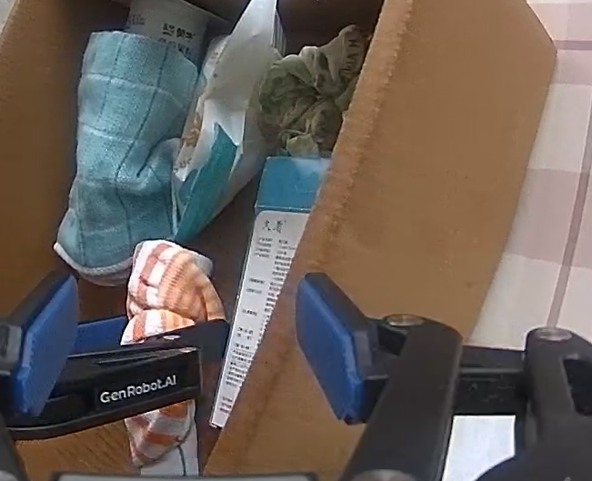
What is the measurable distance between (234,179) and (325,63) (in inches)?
2.87

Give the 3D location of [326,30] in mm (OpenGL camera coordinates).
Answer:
(17, 106, -335)

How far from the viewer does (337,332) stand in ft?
0.345

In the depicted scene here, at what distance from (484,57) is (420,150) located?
4.9 centimetres

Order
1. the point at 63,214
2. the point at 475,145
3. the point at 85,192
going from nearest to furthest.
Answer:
the point at 475,145 → the point at 85,192 → the point at 63,214

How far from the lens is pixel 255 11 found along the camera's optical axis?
13.15 inches

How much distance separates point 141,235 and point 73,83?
4.57 inches

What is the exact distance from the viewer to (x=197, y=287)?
1.103 ft

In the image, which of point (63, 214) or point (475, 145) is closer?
point (475, 145)

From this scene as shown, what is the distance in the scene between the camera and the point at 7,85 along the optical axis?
38.0 cm

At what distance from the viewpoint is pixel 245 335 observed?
0.322m

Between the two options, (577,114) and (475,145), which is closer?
(475,145)

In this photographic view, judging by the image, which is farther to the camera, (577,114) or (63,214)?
(63,214)

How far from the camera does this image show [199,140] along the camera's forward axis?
0.341 metres

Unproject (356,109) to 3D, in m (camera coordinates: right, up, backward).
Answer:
(0.019, 0.040, -0.209)

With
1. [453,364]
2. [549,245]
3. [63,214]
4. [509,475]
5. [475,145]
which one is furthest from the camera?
[63,214]

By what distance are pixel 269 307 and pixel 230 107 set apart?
10.1 cm

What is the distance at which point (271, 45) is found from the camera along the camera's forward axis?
33.1cm

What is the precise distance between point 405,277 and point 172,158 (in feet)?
0.606

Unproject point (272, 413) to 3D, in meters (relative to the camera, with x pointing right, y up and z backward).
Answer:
(-0.006, -0.053, -0.205)

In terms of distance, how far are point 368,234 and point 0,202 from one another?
27.5 centimetres

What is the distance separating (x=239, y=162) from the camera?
0.330 metres

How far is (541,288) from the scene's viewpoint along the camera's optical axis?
28.1 centimetres
